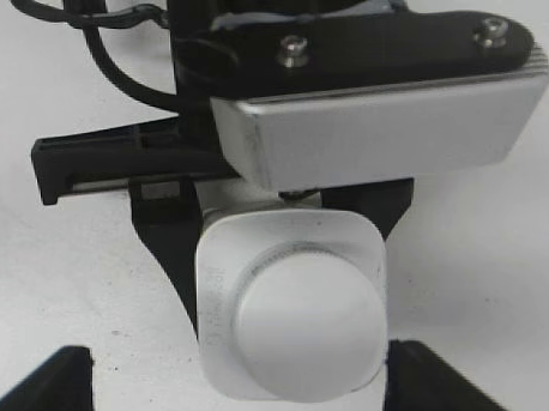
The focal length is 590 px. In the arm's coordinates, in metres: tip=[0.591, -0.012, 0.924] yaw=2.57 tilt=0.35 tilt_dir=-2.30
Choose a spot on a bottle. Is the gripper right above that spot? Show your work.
Bottle: pixel (217, 300)
Spot straight below the gripper: (232, 352)
Gap right in the image ≈ -0.003 m
Gap up in the image ≈ 0.011 m
Image right, in the arm's axes = (cos(yaw), sin(yaw)) = (cos(2.57), sin(2.57)) = (-0.841, 0.541)
Image up, in the arm's axes = (-sin(yaw), cos(yaw)) = (-0.541, -0.841)
Move = gap right · image right + gap up · image up = -0.003 · (-0.841, 0.541) + 0.011 · (-0.541, -0.841) = (-0.003, -0.011) m
New position = tip + move = (0.591, -0.012) + (-0.003, -0.011) = (0.588, -0.023) m
Length of the move = √((-0.003)² + (-0.011)²) = 0.011 m
Lined up (within 0.02 m)? 0.011 < 0.02, so yes
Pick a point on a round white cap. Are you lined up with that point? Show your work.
Round white cap: pixel (308, 324)
Spot straight below the gripper: (232, 352)
Gap right in the image ≈ 0.020 m
Gap up in the image ≈ 0.008 m
Image right, in the arm's axes = (cos(yaw), sin(yaw)) = (cos(2.57), sin(2.57)) = (-0.841, 0.541)
Image up, in the arm's axes = (-sin(yaw), cos(yaw)) = (-0.541, -0.841)
Move = gap right · image right + gap up · image up = 0.020 · (-0.841, 0.541) + 0.008 · (-0.541, -0.841) = (-0.021, 0.004) m
New position = tip + move = (0.591, -0.012) + (-0.021, 0.004) = (0.570, -0.008) m
Length of the move = √((-0.021)² + 0.004²) = 0.021 m
Lined up (within 0.02 m)? 0.021 ≥ 0.02, so no
